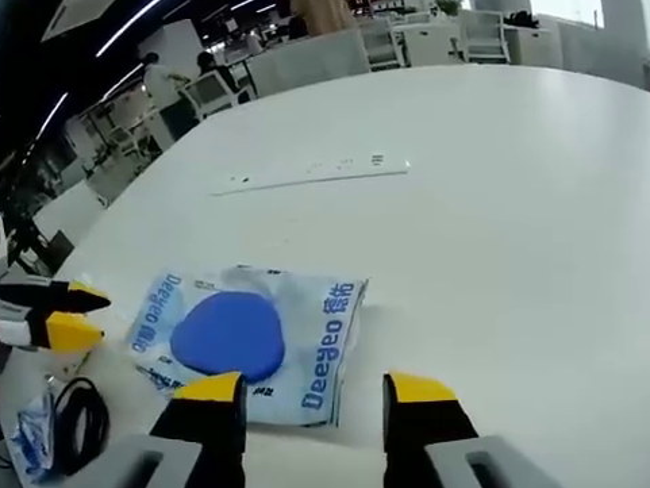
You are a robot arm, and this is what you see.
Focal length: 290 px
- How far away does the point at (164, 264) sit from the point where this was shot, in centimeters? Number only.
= 32.5
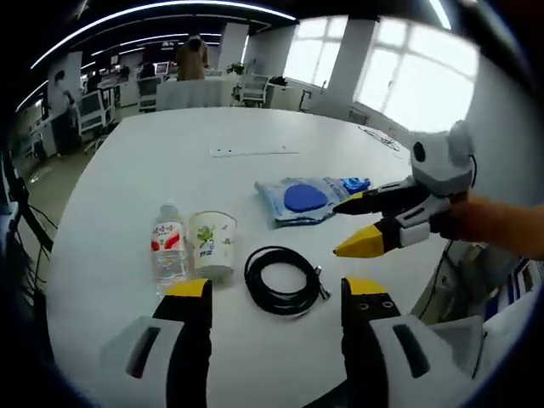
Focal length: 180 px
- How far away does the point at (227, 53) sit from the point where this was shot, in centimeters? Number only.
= 399.5
